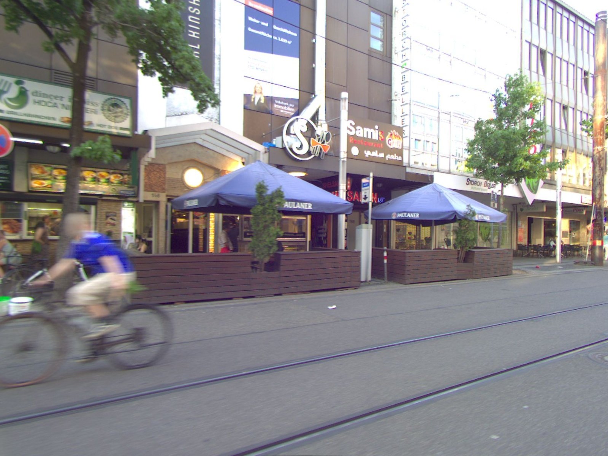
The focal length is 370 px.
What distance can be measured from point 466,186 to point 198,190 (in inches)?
497

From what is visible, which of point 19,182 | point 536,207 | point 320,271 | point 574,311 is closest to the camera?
point 574,311

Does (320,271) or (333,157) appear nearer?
(320,271)

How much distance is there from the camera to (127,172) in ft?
37.8

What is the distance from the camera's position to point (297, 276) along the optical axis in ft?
30.6

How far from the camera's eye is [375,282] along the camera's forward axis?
36.1 ft

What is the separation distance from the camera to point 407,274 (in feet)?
37.2

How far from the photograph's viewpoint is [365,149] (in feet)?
45.9

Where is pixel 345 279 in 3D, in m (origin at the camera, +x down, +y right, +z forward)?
(1.35, 1.13, 10.14)

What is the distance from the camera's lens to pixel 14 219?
10.6 m

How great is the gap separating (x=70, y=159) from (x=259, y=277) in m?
4.57

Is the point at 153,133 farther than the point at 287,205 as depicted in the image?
Yes

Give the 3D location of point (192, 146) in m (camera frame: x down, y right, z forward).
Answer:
(-2.69, -3.84, 12.98)

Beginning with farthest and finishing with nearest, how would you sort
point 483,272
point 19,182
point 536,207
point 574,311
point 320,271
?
point 536,207 → point 483,272 → point 19,182 → point 320,271 → point 574,311

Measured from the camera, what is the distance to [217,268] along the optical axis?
320 inches

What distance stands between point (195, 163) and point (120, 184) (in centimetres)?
254

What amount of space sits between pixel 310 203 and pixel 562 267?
1303 centimetres

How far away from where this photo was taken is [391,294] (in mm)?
8956

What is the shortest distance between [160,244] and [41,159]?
402 cm

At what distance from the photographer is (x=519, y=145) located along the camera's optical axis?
1468 centimetres

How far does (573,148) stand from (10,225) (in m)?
33.8

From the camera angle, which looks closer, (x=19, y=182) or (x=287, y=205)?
(x=287, y=205)

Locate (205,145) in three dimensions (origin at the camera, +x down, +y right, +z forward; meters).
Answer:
(-2.78, -3.47, 13.20)
